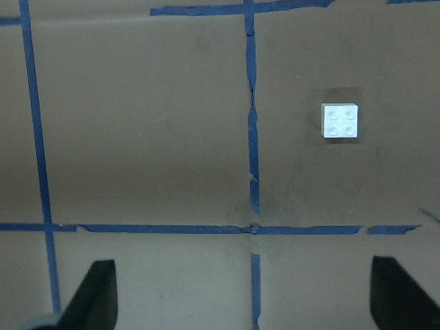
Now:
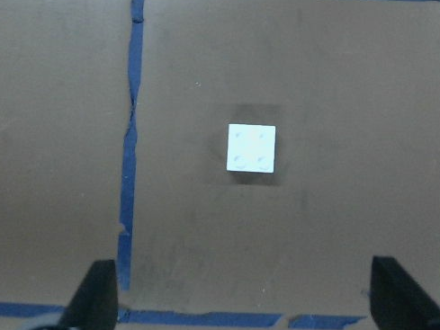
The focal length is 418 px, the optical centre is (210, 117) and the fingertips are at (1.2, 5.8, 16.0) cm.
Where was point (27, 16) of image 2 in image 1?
[171, 38]
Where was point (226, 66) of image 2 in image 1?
[317, 62]
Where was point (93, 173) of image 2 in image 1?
[228, 143]
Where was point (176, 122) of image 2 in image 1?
[284, 105]
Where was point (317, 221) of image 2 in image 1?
[387, 165]
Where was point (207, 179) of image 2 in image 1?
[308, 142]
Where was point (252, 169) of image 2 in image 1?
[343, 136]
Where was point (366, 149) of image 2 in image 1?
[423, 114]
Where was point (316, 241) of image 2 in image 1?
[386, 178]
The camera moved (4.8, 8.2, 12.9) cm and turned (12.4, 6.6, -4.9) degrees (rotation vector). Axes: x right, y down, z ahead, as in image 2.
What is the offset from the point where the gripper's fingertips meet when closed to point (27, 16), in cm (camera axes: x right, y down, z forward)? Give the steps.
In image 1: (171, 38)
Lens distortion: small
Corrected for the turn = (171, 38) rotated by (-12.4, -6.6, 4.9) degrees = (126, 124)
Disparity in y = 124 - 16 = 108 px
Pixels from centre = 124 - 117 = 7 px
Depth = (focal length × move down - pixels from centre × move ahead) / disparity = (418 × 8.2 - 7 × 12.9) / 108 = (3427.6 - 90.3) / 108 = 3337.3 / 108 = 30.9 cm
Right of the camera = (x - centre x) × depth / focal length = (27 - 210) × 30.9 / 418 = -13.5 cm
Down from the camera = (y - centre y) × depth / focal length = (16 - 117) × 30.9 / 418 = -7.5 cm
From the fingertips = (right, down, depth) - fingertips = (-13.5, -7.5, 30.9) - (1.2, 5.8, 16.0) = (-14.7, -13.3, 14.9) cm
Between the fingers? no
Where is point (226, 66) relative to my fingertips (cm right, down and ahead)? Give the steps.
In image 1: (317, 62)
Lens distortion: small
Corrected for the turn = (317, 62) rotated by (-12.4, -6.6, 4.9) degrees = (267, 160)
Disparity in y = 160 - 66 = 94 px
Pixels from centre = 160 - 117 = 43 px
Depth = (focal length × move down - pixels from centre × move ahead) / disparity = (418 × 8.2 - 43 × 12.9) / 94 = (3427.6 - 554.7) / 94 = 2872.9 / 94 = 30.6 cm
Right of the camera = (x - centre x) × depth / focal length = (226 - 210) × 30.6 / 418 = 1.2 cm
Down from the camera = (y - centre y) × depth / focal length = (66 - 117) × 30.6 / 418 = -3.7 cm
From the fingertips = (right, down, depth) - fingertips = (1.2, -3.7, 30.6) - (1.2, 5.8, 16.0) = (0.0, -9.5, 14.6) cm
Between the fingers? no
